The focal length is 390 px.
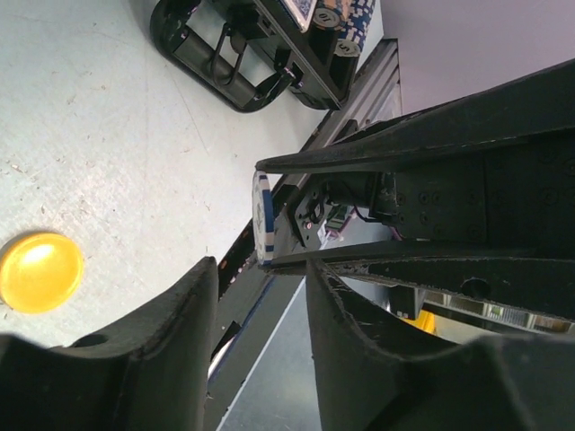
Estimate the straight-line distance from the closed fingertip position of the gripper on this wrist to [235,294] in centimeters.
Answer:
26.8

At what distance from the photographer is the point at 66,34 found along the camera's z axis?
218 mm

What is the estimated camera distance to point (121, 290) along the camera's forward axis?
283 millimetres

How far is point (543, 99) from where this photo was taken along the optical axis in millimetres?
126

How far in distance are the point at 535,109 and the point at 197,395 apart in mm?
133

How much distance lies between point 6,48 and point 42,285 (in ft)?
0.443

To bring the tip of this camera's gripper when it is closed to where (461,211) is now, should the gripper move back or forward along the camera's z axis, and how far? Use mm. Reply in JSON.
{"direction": "forward", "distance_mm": 22}

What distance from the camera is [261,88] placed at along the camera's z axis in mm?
347

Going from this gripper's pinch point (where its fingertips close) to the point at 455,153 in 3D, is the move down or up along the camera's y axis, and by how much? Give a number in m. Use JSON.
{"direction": "up", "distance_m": 0.041}

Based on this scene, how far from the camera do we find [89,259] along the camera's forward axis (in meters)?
0.256

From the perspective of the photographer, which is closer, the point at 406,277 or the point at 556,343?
the point at 556,343

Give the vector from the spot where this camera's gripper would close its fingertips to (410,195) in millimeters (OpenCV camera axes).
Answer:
(69, -28, 40)

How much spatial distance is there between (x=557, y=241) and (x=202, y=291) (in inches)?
4.95

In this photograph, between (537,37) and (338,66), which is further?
(537,37)

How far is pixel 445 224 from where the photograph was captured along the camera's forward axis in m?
0.179

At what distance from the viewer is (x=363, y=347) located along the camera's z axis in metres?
0.062

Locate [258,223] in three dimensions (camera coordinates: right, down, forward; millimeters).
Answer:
(-12, 3, 153)

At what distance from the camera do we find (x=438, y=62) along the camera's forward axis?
2.216 feet

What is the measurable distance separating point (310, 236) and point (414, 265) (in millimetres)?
369

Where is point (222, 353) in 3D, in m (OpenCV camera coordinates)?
(-0.069, 0.145, 0.401)

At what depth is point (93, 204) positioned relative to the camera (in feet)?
0.824

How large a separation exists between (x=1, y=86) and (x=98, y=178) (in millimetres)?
76

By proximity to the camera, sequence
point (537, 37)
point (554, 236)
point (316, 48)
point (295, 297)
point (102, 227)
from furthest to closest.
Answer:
1. point (537, 37)
2. point (295, 297)
3. point (316, 48)
4. point (102, 227)
5. point (554, 236)

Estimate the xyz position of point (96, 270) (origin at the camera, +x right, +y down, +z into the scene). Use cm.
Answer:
(-13.4, 3.9, 26.2)

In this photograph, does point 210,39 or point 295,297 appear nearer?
point 210,39

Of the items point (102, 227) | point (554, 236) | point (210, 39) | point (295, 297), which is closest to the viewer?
point (554, 236)

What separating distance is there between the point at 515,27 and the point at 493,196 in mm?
567
